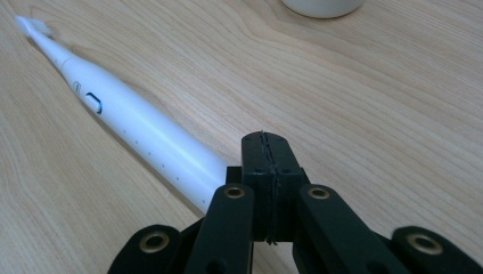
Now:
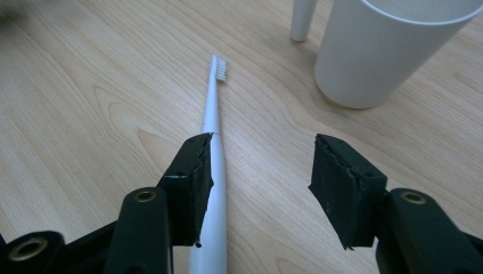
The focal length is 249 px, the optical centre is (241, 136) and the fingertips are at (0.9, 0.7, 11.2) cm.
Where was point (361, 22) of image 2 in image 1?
out of view
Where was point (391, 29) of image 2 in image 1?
out of view
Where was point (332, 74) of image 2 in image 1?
out of view
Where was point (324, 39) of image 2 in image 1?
out of view
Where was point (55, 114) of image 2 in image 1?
out of view
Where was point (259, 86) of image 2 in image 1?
[214, 2]
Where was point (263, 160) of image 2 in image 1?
[210, 69]
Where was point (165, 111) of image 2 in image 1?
[105, 26]
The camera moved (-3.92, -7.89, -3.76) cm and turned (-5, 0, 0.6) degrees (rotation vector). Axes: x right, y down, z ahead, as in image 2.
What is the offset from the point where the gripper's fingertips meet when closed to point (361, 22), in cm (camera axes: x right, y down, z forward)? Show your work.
Same point in image 1: out of view, so can't triangulate
Depth by eye ≈ 13.7 cm
Right of the camera ≈ 6.7 cm
Down from the camera ≈ -6.4 cm
From the fingertips = (right, down, depth) − fingertips = (6.7, -6.4, 13.7) − (0.9, 0.7, 11.2) = (5.8, -7.1, 2.5) cm
Would closing now pinch that exact spot? no
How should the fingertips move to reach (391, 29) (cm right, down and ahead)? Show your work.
Same point in image 1: out of view, so can't triangulate
Depth by eye ≈ 12.9 cm
Right of the camera = (x − centre x) × depth ÷ focal length = (391 − 241) × 12.9 ÷ 249 = 7.8 cm
Down from the camera = (y − centre y) × depth ÷ focal length = (29 − 136) × 12.9 ÷ 249 = -5.5 cm
From the fingertips = (right, down, depth) − fingertips = (7.8, -5.5, 12.9) − (0.9, 0.7, 11.2) = (6.9, -6.2, 1.7) cm
Would closing now pinch that exact spot? no
